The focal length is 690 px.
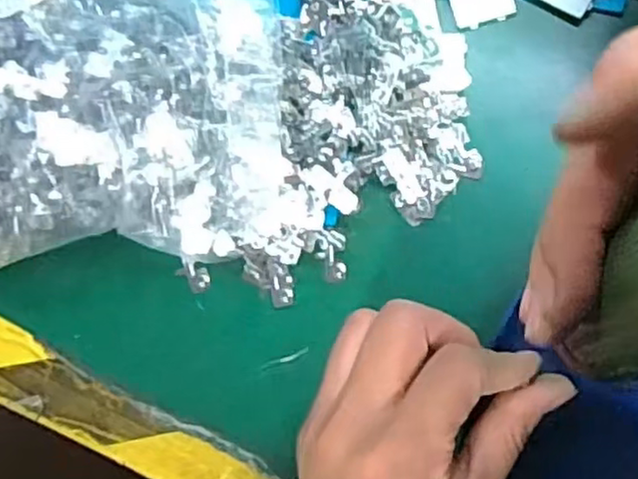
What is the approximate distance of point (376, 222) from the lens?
0.361m

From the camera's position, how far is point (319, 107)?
1.189 ft

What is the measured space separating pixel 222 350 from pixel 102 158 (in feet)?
0.369

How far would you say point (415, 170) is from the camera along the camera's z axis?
0.359 m

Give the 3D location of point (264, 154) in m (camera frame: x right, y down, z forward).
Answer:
(-0.026, -0.043, 0.361)

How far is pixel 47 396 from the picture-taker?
38.2 cm

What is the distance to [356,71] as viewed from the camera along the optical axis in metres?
0.364

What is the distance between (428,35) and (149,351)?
22.1 cm

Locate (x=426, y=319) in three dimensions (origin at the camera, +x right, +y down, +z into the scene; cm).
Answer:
(3.9, 2.9, 24.4)

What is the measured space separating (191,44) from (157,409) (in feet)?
0.604

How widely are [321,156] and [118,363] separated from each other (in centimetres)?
15.0

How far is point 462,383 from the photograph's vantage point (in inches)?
8.87

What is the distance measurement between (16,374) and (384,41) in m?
0.260

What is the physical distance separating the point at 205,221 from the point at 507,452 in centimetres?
19.3

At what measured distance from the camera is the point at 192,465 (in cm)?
35.6

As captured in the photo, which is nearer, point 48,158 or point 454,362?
point 454,362

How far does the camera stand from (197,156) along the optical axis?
0.362 meters

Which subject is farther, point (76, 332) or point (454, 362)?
point (76, 332)

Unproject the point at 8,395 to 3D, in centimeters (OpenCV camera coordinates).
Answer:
(-15.8, 8.1, 38.7)

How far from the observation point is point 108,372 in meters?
0.376
